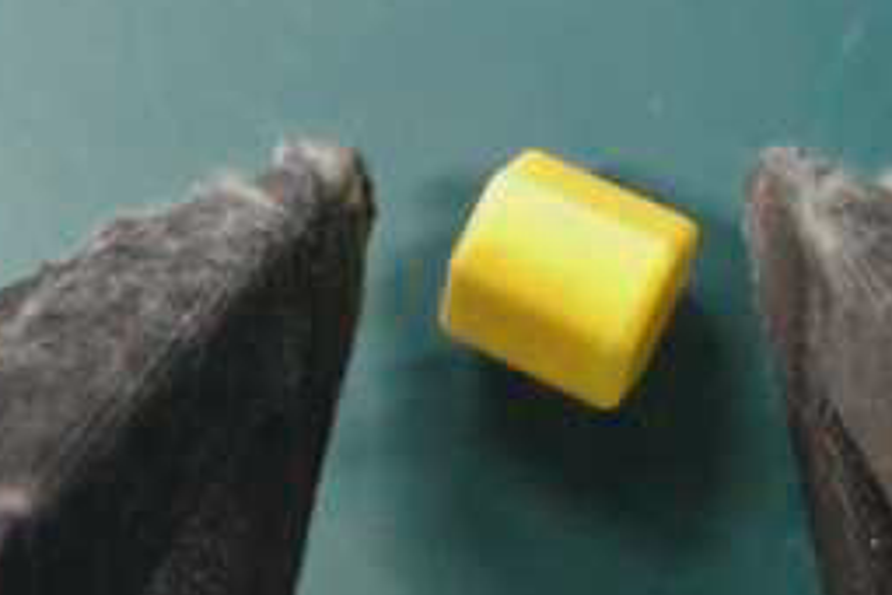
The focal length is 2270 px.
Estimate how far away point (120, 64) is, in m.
0.185
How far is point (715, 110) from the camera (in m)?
0.182
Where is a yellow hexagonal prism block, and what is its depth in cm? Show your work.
Location: (568, 274)
Edges: (464, 227), (669, 326)
Size in the image = sqrt((669 - 464)^2 + (326 - 227)^2) = 228 px
Physical size ≈ 1.7 cm
Depth = focal length * physical size / size in the image = 2270 * 1.7 / 228 = 16.9 cm
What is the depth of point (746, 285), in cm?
17.7
